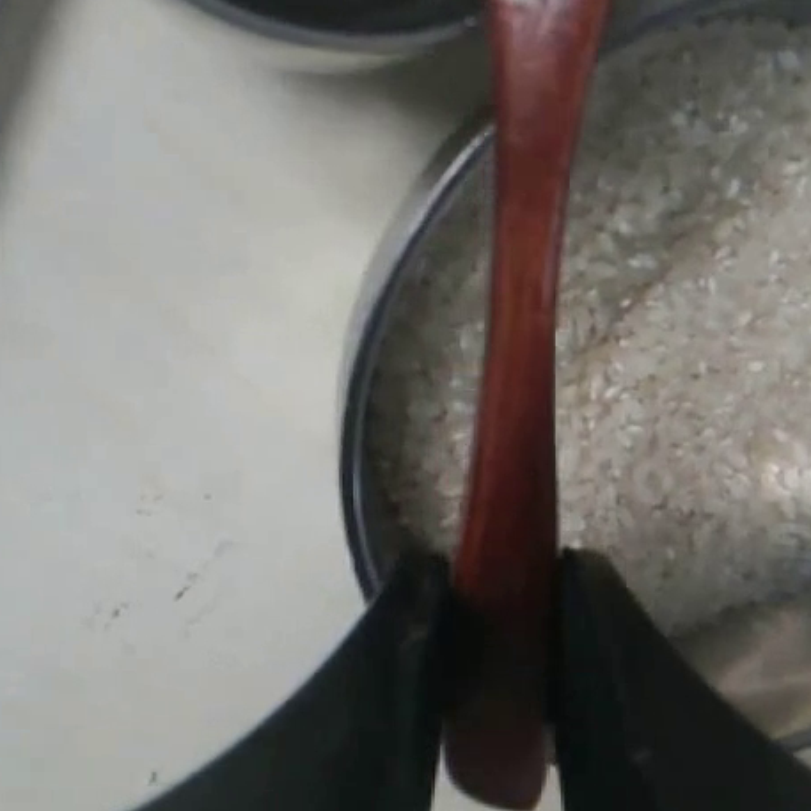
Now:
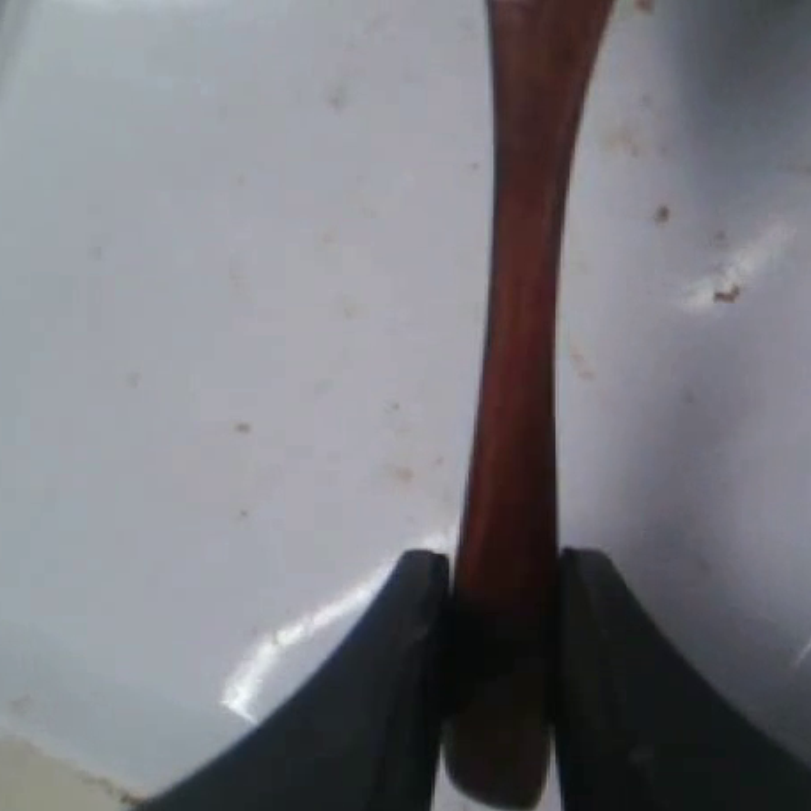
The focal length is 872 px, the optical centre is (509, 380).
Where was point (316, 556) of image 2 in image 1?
out of view
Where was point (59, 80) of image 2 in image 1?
out of view
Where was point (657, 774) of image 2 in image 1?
on the gripper
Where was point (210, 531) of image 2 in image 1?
out of view
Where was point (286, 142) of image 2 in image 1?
out of view
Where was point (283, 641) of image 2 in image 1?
out of view
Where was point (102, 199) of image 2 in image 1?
out of view
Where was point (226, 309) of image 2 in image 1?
out of view
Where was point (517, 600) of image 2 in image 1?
moved
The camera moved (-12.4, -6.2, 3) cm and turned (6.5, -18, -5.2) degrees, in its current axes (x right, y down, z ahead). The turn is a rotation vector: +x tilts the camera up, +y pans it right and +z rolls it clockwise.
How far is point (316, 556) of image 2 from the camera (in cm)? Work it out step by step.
In image 1: out of view, so can't triangulate
Depth by eye ≈ 15.9 cm
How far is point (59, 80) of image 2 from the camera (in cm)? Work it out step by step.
In image 1: out of view, so can't triangulate
Depth by eye ≈ 14.3 cm
